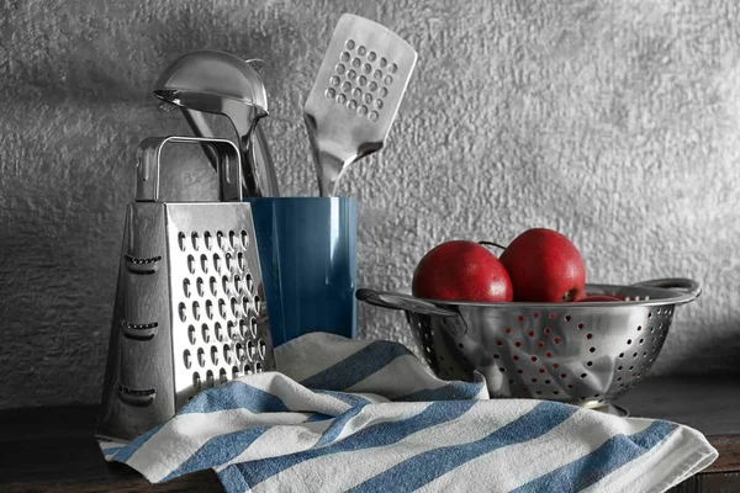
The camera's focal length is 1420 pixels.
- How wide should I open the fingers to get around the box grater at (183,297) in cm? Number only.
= 11.2
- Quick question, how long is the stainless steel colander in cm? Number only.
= 24.5
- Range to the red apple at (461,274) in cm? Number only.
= 114.7
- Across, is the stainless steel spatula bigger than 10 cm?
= no
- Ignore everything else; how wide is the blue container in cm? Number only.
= 8.0
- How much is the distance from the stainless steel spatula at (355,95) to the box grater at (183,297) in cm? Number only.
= 28.6
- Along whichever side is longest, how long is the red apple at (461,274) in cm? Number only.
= 7.8
